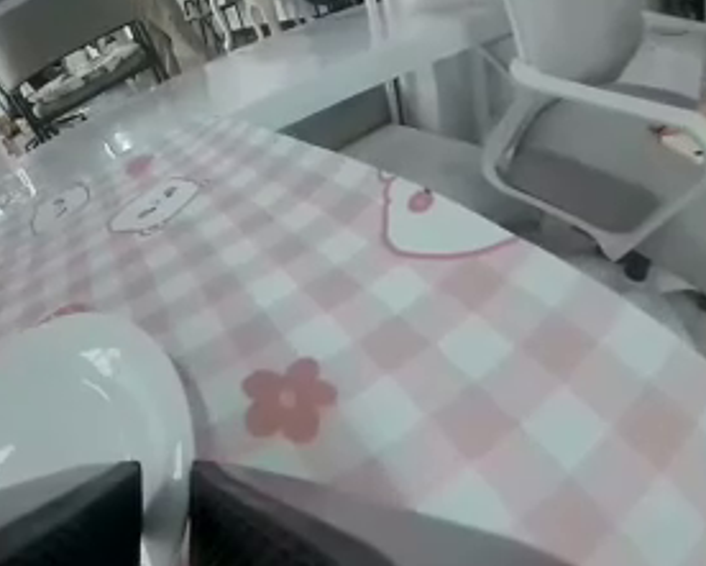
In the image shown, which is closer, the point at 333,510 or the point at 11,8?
the point at 333,510

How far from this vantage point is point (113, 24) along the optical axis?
2.628ft

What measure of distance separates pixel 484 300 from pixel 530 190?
0.595 m

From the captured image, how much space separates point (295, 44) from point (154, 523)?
0.914 metres

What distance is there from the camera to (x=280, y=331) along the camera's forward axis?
0.535ft

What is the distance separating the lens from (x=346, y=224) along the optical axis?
0.209m

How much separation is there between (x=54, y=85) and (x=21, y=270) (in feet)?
3.297

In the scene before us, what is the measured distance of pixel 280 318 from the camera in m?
0.168

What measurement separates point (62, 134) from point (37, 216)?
0.589 metres

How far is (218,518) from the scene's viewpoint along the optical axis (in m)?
0.085

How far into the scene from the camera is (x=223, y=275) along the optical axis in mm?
196

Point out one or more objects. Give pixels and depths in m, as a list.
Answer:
- plate (57, 411): 0.114 m

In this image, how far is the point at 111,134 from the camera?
538mm

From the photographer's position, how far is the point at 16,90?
744mm

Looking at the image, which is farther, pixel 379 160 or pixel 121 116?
pixel 379 160

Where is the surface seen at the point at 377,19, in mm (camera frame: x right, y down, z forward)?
(102, -614, 862)

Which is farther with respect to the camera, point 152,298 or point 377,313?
point 152,298

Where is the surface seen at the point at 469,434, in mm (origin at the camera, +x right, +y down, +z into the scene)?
(38, 45, 123)
